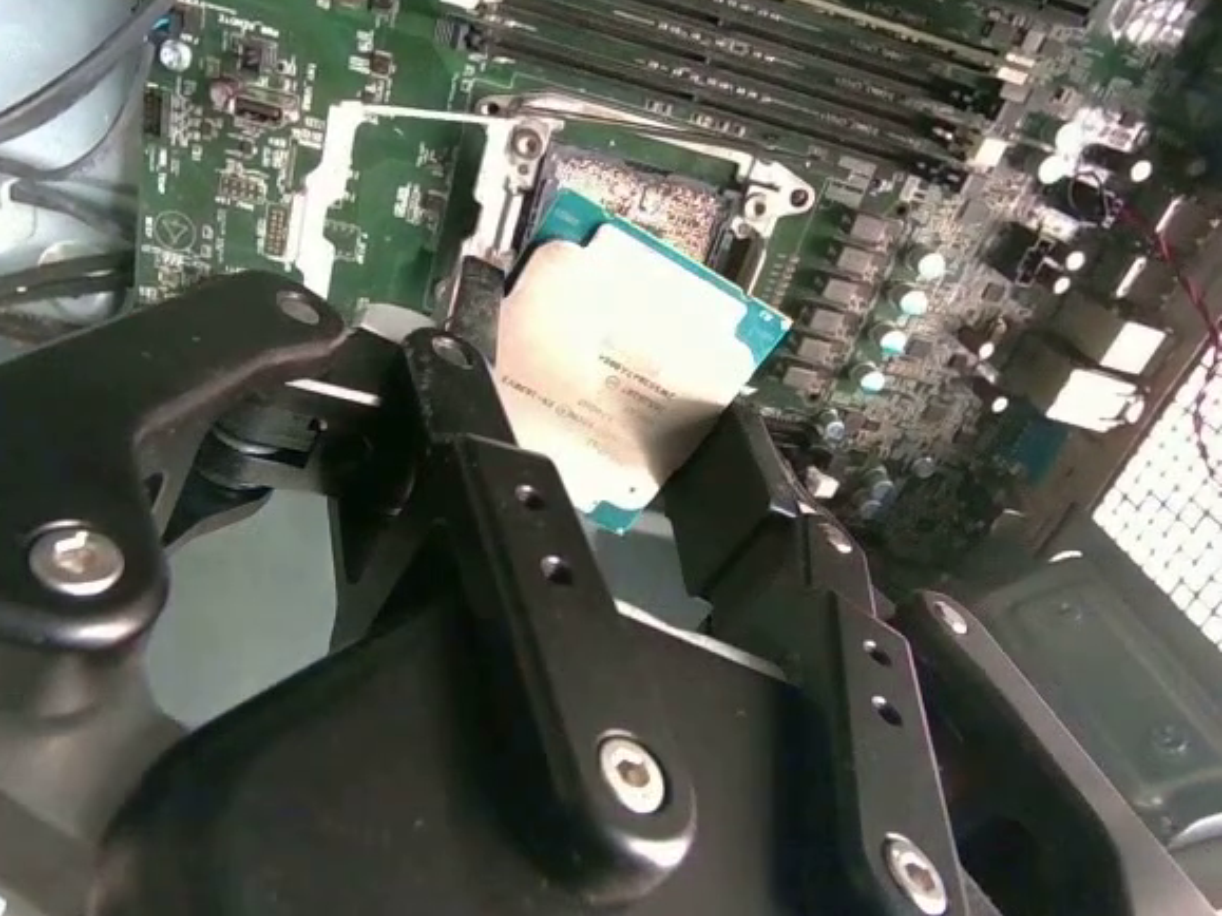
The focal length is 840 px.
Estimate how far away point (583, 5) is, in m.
0.222
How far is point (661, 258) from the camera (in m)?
0.133
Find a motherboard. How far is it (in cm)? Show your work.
Location: (900, 119)
Edge pixels: (140, 237), (1140, 237)
Size in pixels = 1140 - 140 = 1000 px
Physical size: about 30.3 cm
Distance from the camera = focal length * physical size / size in pixels = 840 * 30.3 / 1000 = 25.5 cm
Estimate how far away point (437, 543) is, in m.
0.087
